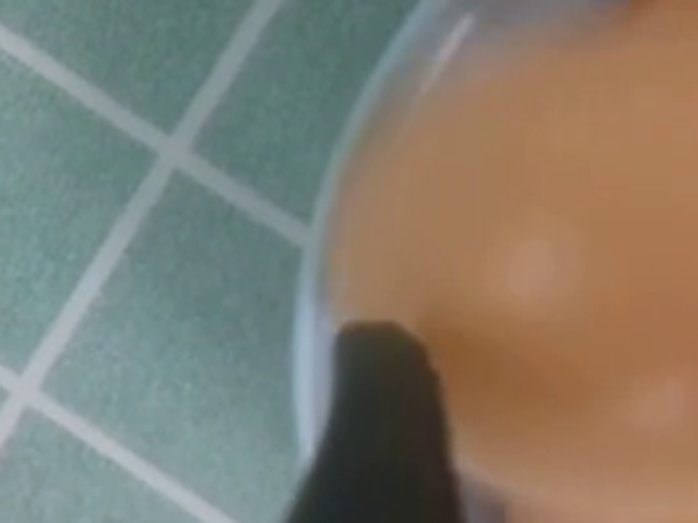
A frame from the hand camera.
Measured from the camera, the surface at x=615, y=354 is 12.9 cm away.
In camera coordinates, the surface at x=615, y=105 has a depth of 13.4 cm.
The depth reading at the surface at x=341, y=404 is 10.1 cm.
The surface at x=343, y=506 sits 8.9 cm from the camera.
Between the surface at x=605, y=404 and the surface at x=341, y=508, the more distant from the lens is the surface at x=605, y=404.
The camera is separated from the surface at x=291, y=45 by 19.0 cm.
